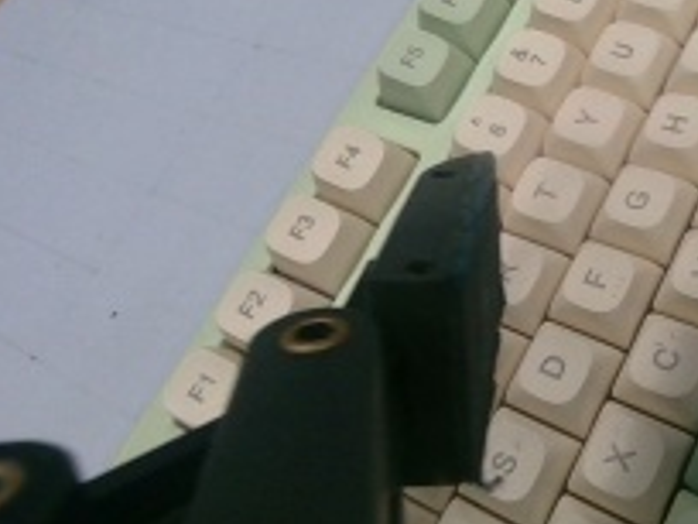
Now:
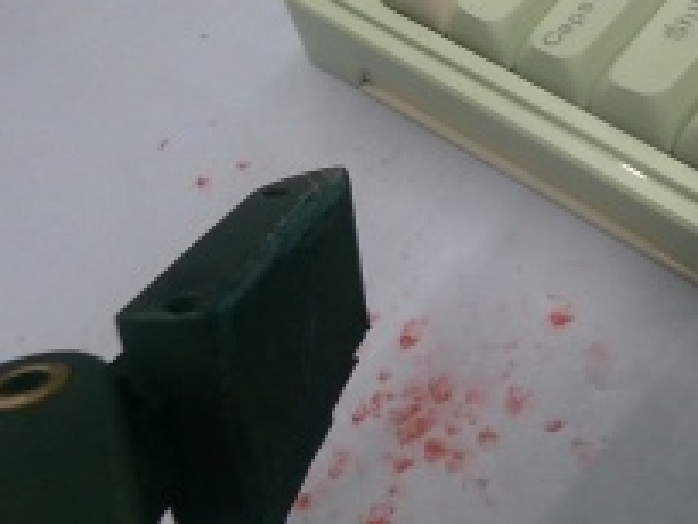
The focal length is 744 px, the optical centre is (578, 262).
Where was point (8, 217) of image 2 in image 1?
out of view
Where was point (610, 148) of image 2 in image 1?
out of view
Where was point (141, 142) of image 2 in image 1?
out of view
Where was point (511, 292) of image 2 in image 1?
out of view
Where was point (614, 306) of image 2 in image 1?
out of view
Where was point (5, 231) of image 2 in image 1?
out of view
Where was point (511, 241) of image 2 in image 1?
out of view
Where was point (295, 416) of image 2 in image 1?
on the gripper
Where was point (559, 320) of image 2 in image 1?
out of view
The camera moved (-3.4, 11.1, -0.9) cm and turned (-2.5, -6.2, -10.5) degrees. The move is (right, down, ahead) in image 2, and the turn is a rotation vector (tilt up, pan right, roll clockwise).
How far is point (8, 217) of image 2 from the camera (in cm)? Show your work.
In image 1: out of view, so can't triangulate
Depth by eye ≈ 20.8 cm
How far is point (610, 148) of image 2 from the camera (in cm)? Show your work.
In image 1: out of view, so can't triangulate
Depth by eye ≈ 12.9 cm
